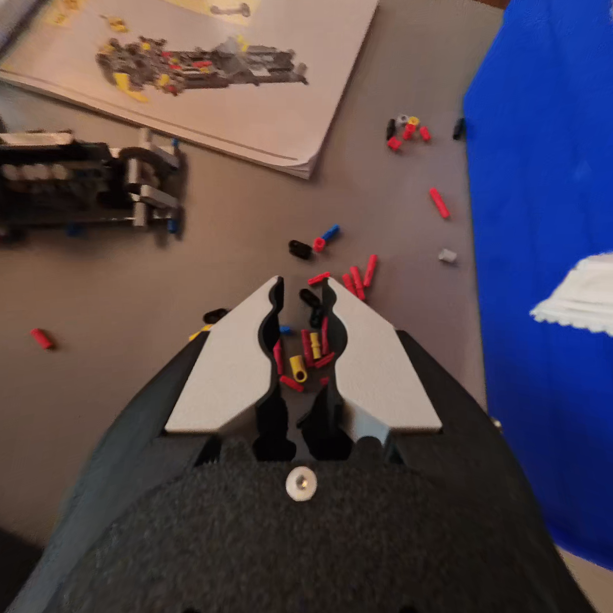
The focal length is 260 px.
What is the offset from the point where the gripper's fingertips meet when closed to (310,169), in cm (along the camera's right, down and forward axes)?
(0.4, -8.4, 3.5)

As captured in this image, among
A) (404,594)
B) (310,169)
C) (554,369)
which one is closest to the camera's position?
(404,594)

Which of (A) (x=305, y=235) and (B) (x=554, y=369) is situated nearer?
(B) (x=554, y=369)

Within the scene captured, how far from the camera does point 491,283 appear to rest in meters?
0.161

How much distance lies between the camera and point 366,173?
0.193 m

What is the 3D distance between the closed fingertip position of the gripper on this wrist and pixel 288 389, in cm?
6.8

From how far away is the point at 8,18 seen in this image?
0.197m

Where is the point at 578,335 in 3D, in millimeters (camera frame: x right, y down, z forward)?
(109, 12, 104)

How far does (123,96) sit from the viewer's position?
19.7 cm

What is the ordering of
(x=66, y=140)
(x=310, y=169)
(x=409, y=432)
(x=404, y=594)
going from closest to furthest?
1. (x=404, y=594)
2. (x=409, y=432)
3. (x=66, y=140)
4. (x=310, y=169)

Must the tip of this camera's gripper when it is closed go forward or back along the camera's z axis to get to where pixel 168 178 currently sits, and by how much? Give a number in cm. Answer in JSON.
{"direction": "forward", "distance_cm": 3.5}

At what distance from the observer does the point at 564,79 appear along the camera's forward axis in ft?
0.376

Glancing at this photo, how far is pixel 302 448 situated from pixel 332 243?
0.133m

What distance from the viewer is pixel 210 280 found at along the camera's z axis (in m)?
0.172

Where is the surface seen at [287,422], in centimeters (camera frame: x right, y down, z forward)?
(-1.2, 7.0, 15.5)

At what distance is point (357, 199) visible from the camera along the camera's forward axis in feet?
0.619

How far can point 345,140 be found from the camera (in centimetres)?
19.9

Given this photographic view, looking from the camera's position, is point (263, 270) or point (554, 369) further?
point (263, 270)

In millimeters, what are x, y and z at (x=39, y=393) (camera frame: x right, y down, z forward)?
(-159, 52, 153)

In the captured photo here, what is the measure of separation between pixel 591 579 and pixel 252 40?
0.430 metres

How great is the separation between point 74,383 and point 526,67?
12.38 inches

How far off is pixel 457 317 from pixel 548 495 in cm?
9.6

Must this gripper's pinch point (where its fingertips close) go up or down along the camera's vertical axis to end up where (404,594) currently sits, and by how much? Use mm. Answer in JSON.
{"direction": "down", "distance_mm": 57}

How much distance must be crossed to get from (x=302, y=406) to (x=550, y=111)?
197 mm

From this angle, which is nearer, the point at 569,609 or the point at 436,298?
the point at 569,609

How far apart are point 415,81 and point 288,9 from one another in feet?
0.420

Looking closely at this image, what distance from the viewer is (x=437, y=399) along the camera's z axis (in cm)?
7.0
